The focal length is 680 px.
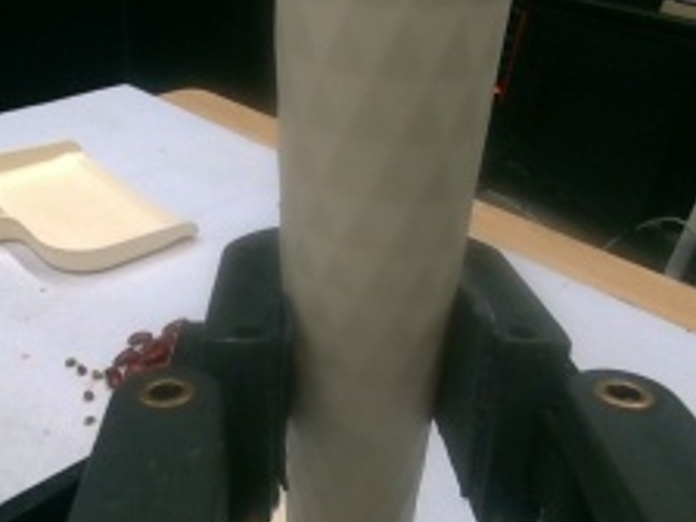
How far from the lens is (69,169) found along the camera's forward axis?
1.776 feet

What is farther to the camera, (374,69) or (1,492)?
(1,492)

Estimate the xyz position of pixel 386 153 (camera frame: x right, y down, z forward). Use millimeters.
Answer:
(4, -11, 70)

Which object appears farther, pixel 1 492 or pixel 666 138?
pixel 666 138

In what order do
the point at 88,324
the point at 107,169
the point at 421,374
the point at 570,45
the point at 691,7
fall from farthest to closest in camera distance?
1. the point at 570,45
2. the point at 691,7
3. the point at 107,169
4. the point at 88,324
5. the point at 421,374

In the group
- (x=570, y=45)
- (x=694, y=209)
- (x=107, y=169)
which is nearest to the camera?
(x=107, y=169)

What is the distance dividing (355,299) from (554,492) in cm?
3.0

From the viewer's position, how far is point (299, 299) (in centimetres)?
8.4

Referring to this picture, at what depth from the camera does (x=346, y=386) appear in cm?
8.5

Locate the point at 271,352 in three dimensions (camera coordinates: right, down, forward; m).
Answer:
(-0.009, 0.010, 0.075)

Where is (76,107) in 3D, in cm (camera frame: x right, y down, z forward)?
(-27.1, -15.3, 65.5)

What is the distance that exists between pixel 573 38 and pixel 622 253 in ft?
1.914

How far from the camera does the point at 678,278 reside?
165.4 cm

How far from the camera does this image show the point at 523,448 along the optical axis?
7.9cm

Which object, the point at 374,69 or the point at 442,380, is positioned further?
the point at 442,380

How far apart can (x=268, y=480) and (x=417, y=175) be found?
0.130 ft

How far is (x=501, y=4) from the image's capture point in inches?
2.64

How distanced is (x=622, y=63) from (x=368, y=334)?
1.848 meters

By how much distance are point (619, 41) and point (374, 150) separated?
1862 mm

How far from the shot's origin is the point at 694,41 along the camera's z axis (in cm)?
105.5

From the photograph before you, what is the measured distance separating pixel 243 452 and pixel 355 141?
3.8 centimetres

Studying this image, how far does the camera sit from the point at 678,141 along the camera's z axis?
165.7cm

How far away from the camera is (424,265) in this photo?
7.8 cm
